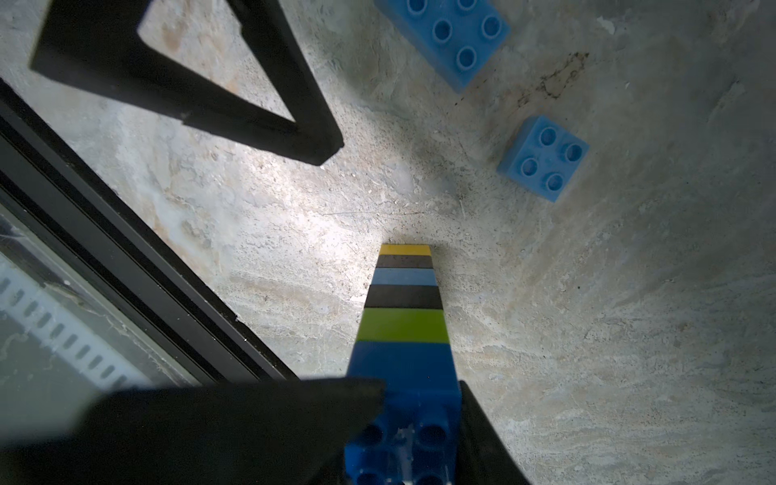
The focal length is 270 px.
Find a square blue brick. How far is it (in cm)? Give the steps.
Position in the image: (542, 159)
Edge pixels: (515, 141), (573, 174)
Span in pixels = sqrt((573 - 515)^2 + (174 - 141)^2) = 67 px
True span ≈ 3.5 cm
Distance = focal length * true span / span in pixels = 270 * 3.5 / 67 = 14.1 cm
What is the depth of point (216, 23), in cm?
14.2
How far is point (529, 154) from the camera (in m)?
0.144
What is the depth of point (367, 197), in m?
0.170
